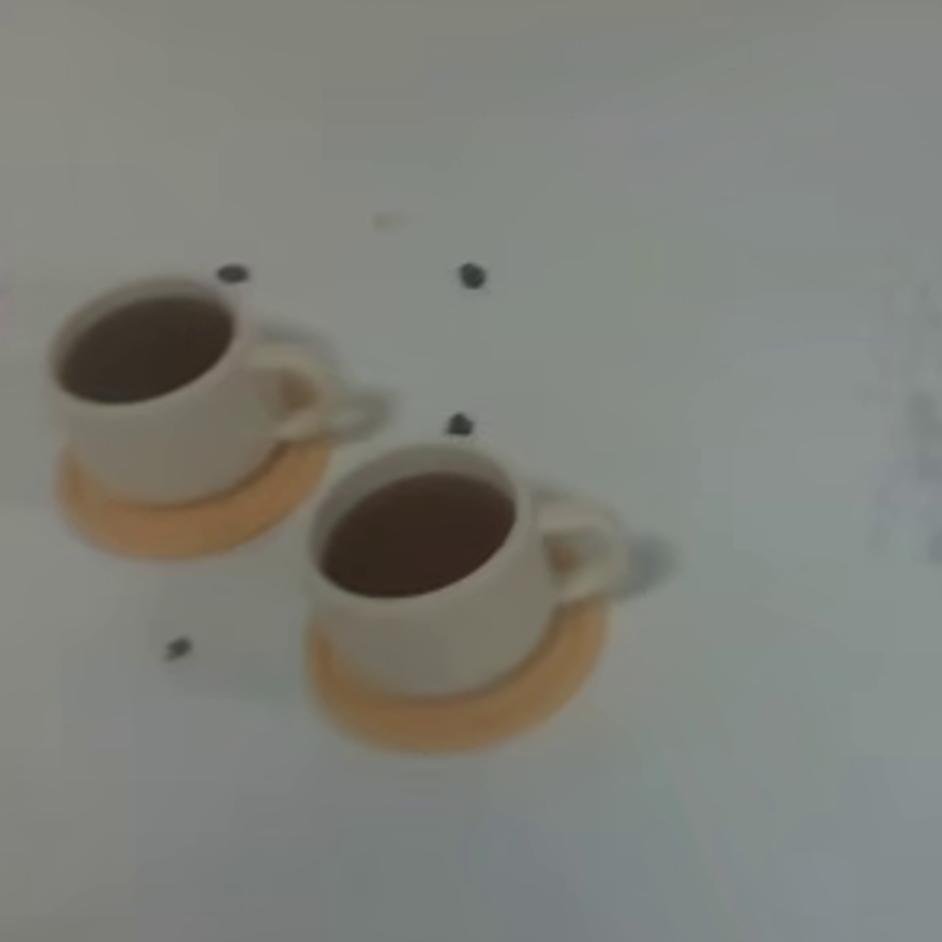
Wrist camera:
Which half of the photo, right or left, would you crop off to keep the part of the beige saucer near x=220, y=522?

Right.

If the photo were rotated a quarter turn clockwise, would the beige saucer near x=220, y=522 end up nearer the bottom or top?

Top.

